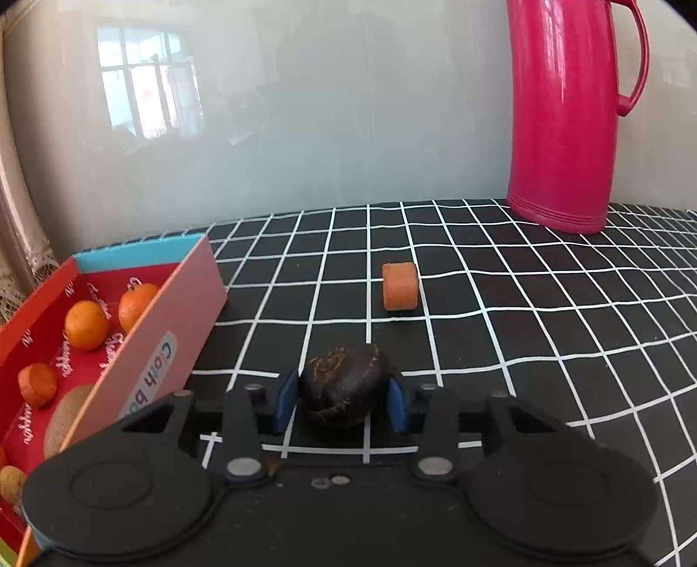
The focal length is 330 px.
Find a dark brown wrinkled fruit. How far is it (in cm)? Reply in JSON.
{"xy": [342, 384], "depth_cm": 12.1}
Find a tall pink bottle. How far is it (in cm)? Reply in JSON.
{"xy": [567, 101], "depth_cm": 21.7}
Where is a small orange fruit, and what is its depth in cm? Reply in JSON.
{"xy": [86, 319], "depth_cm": 19.3}
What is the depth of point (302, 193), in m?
0.408
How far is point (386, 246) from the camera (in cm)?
29.0
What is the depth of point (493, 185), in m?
0.378
